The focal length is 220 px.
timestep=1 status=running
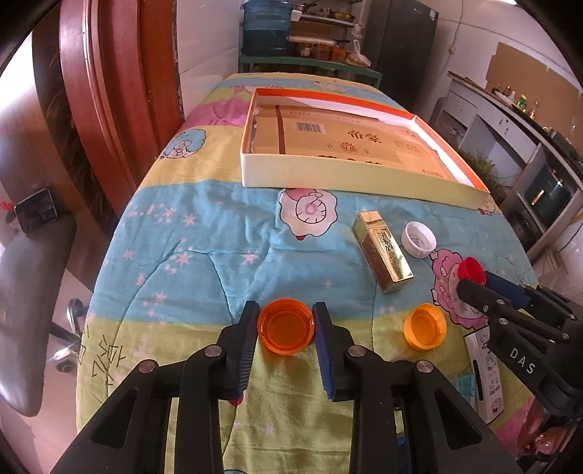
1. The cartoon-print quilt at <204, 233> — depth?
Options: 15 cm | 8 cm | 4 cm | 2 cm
15 cm
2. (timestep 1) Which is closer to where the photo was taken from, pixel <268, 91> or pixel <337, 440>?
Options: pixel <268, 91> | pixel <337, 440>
pixel <337, 440>
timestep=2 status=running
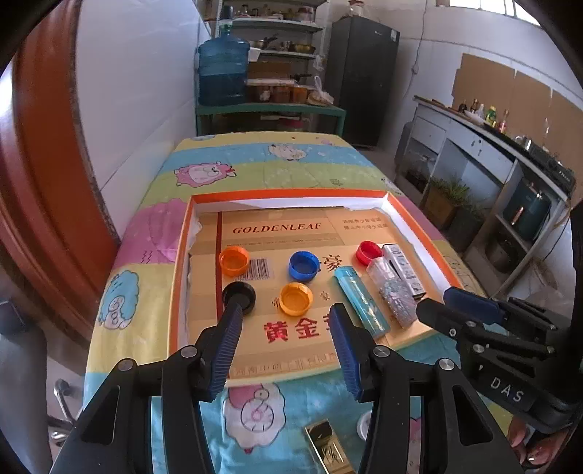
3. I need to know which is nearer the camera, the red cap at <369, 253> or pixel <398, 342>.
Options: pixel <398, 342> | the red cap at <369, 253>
pixel <398, 342>
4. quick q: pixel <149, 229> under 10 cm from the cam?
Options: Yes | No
No
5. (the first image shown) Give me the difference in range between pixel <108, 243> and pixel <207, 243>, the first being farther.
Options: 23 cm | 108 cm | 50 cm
23 cm
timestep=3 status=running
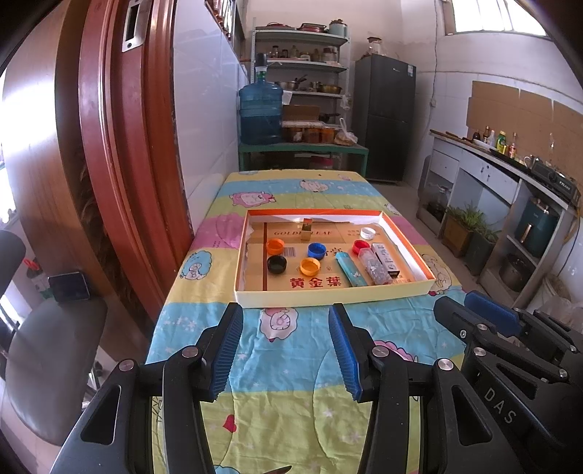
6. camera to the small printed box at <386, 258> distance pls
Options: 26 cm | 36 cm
36 cm
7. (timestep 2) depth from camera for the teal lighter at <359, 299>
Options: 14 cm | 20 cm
20 cm
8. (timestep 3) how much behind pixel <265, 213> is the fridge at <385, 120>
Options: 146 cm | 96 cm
146 cm
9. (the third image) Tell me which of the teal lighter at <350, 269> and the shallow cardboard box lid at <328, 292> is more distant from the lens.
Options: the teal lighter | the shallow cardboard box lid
the teal lighter
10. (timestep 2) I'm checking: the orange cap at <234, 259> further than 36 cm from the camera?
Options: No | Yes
No
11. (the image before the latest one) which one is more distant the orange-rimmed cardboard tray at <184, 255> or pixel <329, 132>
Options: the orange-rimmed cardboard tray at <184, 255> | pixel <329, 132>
pixel <329, 132>
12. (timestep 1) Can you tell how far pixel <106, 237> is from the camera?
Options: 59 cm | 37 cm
37 cm
